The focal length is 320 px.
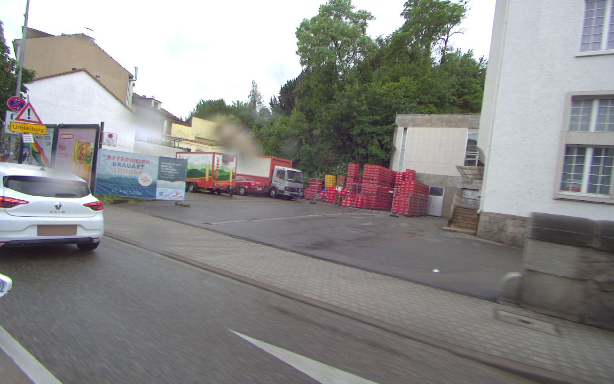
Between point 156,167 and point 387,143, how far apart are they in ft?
92.9

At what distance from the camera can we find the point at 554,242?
522cm

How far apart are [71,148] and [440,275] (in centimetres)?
1551

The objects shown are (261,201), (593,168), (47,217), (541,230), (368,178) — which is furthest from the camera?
(368,178)

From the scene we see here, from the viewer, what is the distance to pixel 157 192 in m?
13.6

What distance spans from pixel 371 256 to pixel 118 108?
3455cm

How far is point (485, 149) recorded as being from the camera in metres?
18.8

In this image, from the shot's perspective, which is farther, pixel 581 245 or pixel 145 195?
pixel 145 195

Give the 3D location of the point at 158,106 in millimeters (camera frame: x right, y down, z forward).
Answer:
(-29154, -17510, 61160)

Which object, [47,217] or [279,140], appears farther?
[279,140]

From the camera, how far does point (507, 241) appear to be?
13317 millimetres

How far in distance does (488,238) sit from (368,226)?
17.8ft

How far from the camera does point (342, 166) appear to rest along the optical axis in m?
37.7

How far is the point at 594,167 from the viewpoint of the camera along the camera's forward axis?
40.4 feet

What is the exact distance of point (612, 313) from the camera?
191 inches

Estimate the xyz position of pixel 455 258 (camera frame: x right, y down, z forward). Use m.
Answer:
(4.21, 1.60, 9.04)

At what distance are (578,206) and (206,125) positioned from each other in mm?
54326

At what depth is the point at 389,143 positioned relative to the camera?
3673 centimetres

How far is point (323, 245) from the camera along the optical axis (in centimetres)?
894

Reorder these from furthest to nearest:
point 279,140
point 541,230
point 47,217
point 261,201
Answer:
point 279,140
point 261,201
point 541,230
point 47,217

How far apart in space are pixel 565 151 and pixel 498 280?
8.88 m

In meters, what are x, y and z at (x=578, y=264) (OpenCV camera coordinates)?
(4.34, 0.99, 5.06)
